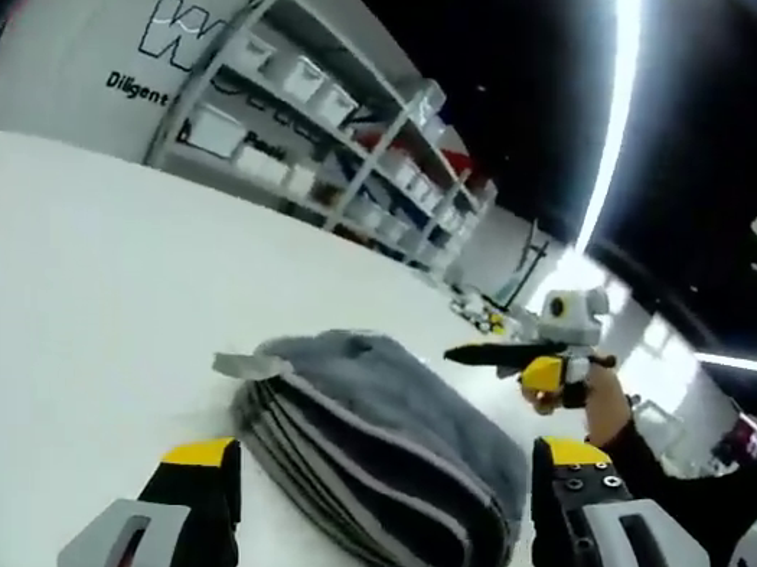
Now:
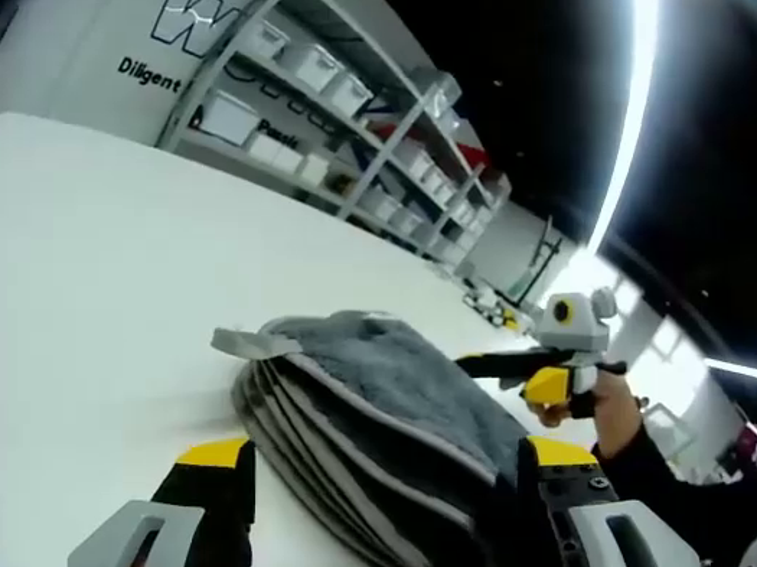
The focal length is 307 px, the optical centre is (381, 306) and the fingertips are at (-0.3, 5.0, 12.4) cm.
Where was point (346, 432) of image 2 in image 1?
[336, 442]
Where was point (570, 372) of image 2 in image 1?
[563, 363]
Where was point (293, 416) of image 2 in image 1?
[289, 430]
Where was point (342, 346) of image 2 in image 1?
[330, 365]
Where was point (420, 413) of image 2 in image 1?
[402, 423]
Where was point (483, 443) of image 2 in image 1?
[462, 449]
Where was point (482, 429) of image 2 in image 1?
[461, 435]
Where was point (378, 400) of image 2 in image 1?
[364, 412]
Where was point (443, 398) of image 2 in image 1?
[424, 409]
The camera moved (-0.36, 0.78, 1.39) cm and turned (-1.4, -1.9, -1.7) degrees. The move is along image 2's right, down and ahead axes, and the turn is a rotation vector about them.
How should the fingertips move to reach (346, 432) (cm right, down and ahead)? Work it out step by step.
In image 1: (336, 442)
Lens distortion: small
Corrected for the turn = (336, 442) rotated by (1.4, 1.9, 1.7) degrees = (343, 431)
Shift in x = 343 − 346 = -3 px, too small to triangulate
Estimated depth ≈ 12.5 cm
Right of the camera ≈ -1.5 cm
Down from the camera ≈ 5.5 cm
Offset = (right, down, depth) − fingertips = (-1.5, 5.5, 12.5) − (-0.3, 5.0, 12.4) = (-1.2, 0.5, 0.1) cm
Between the fingers? yes
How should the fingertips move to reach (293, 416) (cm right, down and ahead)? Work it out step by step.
In image 1: (289, 430)
Lens distortion: small
Corrected for the turn = (289, 430) rotated by (1.4, 1.9, 1.7) degrees = (297, 418)
Shift in x = 297 − 293 = 4 px, too small to triangulate
Estimated depth ≈ 13.3 cm
Right of the camera ≈ -4.1 cm
Down from the camera ≈ 5.1 cm
Offset = (right, down, depth) − fingertips = (-4.1, 5.1, 13.3) − (-0.3, 5.0, 12.4) = (-3.8, 0.1, 0.9) cm
Between the fingers? maybe
